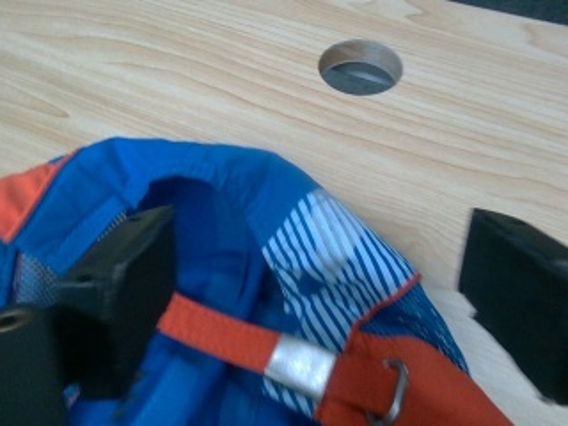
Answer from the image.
- Find the depth of the cap at (331,258). Give it in cm.
- The camera sees the cap at (331,258) at a depth of 12.9 centimeters.
- Find the depth of the small metal buckle at (400,382). Give it in cm.
- The camera sees the small metal buckle at (400,382) at a depth of 11.4 centimeters.
- Find the depth of the orange strap at (260,347). Give it in cm.
- The camera sees the orange strap at (260,347) at a depth of 12.7 centimeters.
- Find the depth of pixel (125,125). Give it in cm.
- The camera sees pixel (125,125) at a depth of 21.4 centimeters.
- Find the depth of pixel (18,70). Give it in cm.
- The camera sees pixel (18,70) at a depth of 24.4 centimeters.
- Find the depth of pixel (494,382). Give it in cm.
- The camera sees pixel (494,382) at a depth of 14.1 centimeters.
- distance camera pixel (144,329)
Give it in cm.
- The photo places pixel (144,329) at a depth of 7.7 centimeters.
